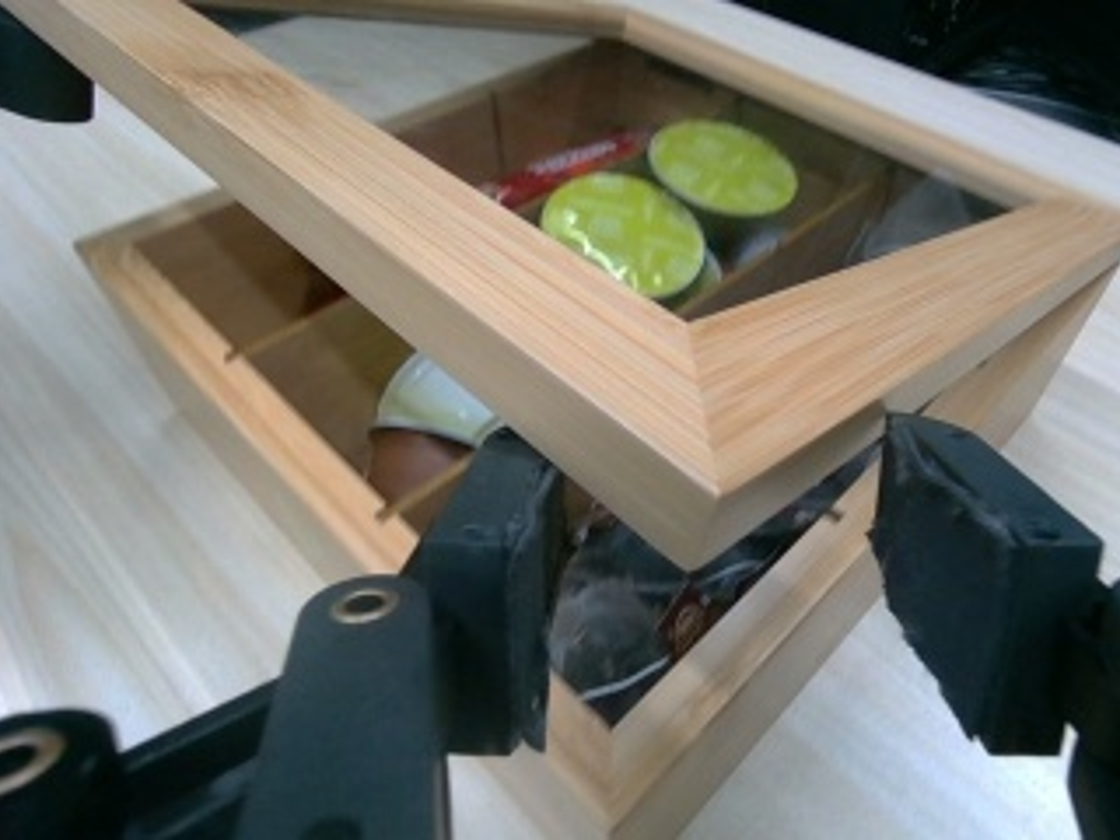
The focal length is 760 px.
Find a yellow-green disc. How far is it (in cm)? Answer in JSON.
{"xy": [614, 218], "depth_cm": 24.5}
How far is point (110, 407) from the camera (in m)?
0.28
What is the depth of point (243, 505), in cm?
25.2
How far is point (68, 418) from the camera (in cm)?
27.4
